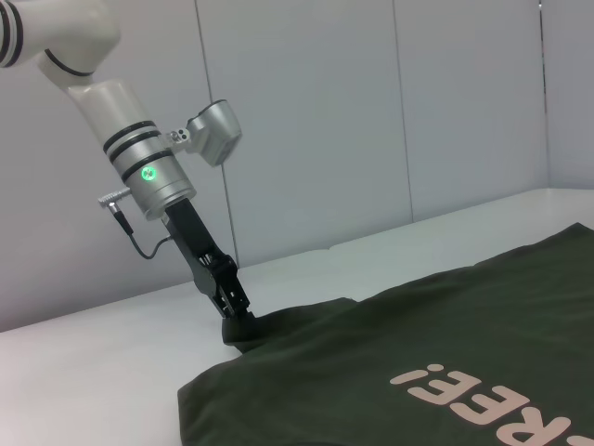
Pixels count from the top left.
how much further back is the surface at (127, 152) compared to the surface at (109, 414)
In centimeters, please.
Just about 8.1 cm.
What's the camera depth reading for the pale wall seen at (371, 111)? In centimeters, please.
Roughly 106.6 cm.
Given the surface at (576, 72) and the surface at (402, 419), return the one farther from the camera.
The farther one is the surface at (576, 72).
